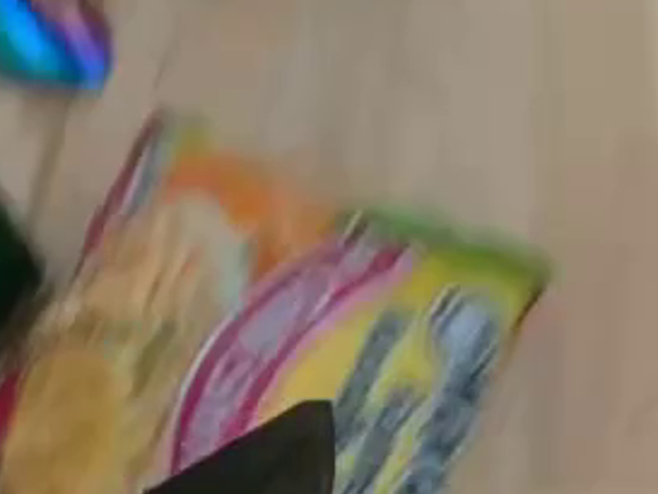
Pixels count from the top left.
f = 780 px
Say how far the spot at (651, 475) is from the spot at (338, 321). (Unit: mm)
Measured in 3D, the distance from the spot at (651, 475) to the spot at (338, 321) is 100mm.

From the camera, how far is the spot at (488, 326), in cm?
The distance between the lens and the spot at (488, 326) is 19cm.

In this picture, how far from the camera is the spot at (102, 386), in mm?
The depth of the spot at (102, 386) is 175mm.

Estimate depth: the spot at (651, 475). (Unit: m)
The camera is separated from the spot at (651, 475) by 0.20m.

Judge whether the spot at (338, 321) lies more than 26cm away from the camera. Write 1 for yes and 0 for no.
0

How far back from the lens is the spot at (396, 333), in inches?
The camera sees the spot at (396, 333) at a depth of 7in.

